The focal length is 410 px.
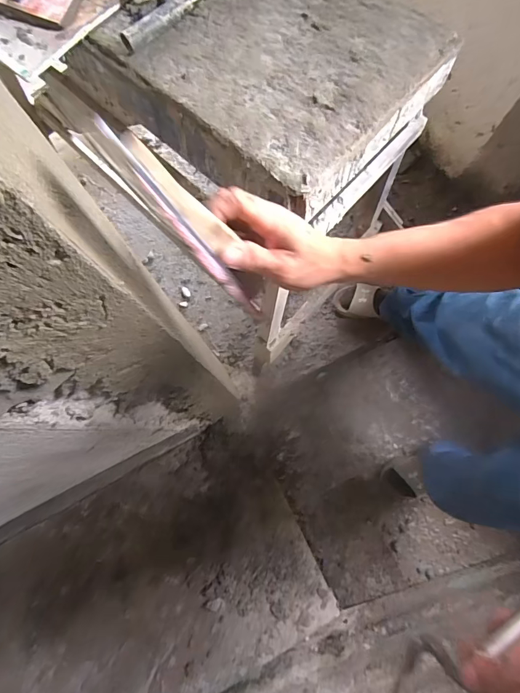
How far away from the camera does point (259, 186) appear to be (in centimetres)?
50.1

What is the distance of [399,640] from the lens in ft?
3.722

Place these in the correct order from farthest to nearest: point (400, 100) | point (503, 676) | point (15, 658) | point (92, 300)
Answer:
point (15, 658) > point (400, 100) > point (503, 676) > point (92, 300)

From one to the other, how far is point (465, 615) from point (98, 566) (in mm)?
980

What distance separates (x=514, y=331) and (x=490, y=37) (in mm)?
878

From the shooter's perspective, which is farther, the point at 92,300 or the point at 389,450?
the point at 389,450

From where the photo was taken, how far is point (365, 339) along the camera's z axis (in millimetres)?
1245

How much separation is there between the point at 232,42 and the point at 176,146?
0.166 metres

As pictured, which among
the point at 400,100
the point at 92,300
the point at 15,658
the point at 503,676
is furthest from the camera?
the point at 15,658

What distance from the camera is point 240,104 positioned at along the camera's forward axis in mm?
502

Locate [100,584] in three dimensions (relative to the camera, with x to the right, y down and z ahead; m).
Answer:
(-0.428, 0.628, 1.175)

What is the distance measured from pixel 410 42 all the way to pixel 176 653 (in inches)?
55.32

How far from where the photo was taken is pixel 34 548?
119.9 centimetres

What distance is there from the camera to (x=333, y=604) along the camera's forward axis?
1138 mm

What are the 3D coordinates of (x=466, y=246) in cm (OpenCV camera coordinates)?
(17.9, -8.9, 34.3)

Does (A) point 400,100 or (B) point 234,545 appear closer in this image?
(A) point 400,100

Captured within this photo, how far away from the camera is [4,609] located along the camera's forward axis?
45.82 inches

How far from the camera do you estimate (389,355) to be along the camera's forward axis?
1255 mm

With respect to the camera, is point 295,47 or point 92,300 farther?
point 295,47

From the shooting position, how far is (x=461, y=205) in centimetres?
130.8

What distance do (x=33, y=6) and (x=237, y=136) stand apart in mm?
354

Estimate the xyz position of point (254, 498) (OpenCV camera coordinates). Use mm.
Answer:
(-14, 416, 1199)

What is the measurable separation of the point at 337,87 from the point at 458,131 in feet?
2.903
